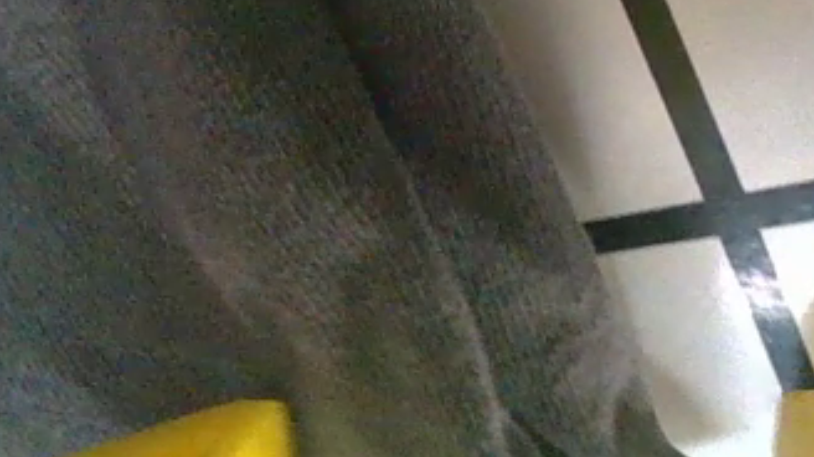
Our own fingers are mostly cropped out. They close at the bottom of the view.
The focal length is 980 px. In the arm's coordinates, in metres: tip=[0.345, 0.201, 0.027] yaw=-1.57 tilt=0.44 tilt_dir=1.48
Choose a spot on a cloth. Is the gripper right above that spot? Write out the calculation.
Cloth: at (125, 125)
Spot straight below the gripper: (542, 434)
Offset right in the picture ~ -0.043 m
Offset up in the picture ~ 0.027 m
Picture right, in the arm's axes = (cos(yaw), sin(yaw)) = (cos(-1.57), sin(-1.57)) = (0.001, -1.000)
Picture up, in the arm's axes = (-sin(yaw), cos(yaw)) = (1.000, 0.001)
Move = offset right * picture right + offset up * picture up = -0.043 * (0.001, -1.000) + 0.027 * (1.000, 0.001) = (0.027, 0.043) m
Goal = tip + move = (0.345, 0.201) + (0.027, 0.043) = (0.372, 0.244) m
Distance to move = sqrt(0.027**2 + 0.043**2) = 0.051 m
Lined up (within 0.02 m)? 0.051 >= 0.02, so no
